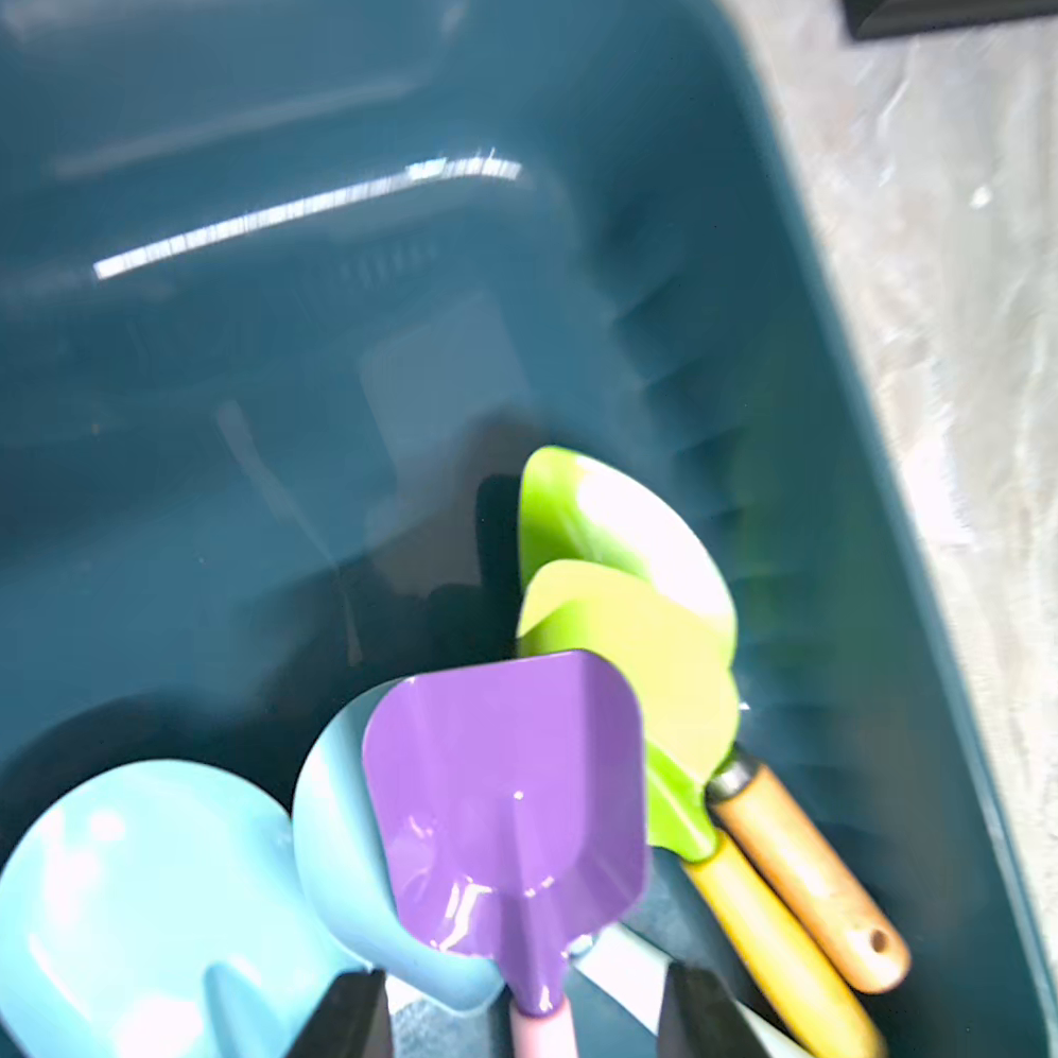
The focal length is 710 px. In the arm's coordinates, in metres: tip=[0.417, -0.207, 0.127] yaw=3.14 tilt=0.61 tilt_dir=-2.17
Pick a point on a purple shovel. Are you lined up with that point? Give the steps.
Purple shovel: at (501, 751)
Where the gripper would land if lowered vertically: (396, 828)
Gap right in the picture ≈ 0.024 m
Gap up in the picture ≈ 0.016 m
Picture right, in the arm's axes = (cos(yaw), sin(yaw)) = (cos(3.14), sin(3.14)) = (-1.000, 0.002)
Picture up, in the arm's axes = (-sin(yaw), cos(yaw)) = (-0.002, -1.000)
Move = gap right · picture right + gap up · picture up = 0.024 · (-1.000, 0.002) + 0.016 · (-0.002, -1.000) = (-0.024, -0.016) m
New position = tip + move = (0.417, -0.207) + (-0.024, -0.016) = (0.393, -0.223) m
Length of the move = √((-0.024)² + (-0.016)²) = 0.029 m
Lined up (within 0.02 m)? 0.029 ≥ 0.02, so no
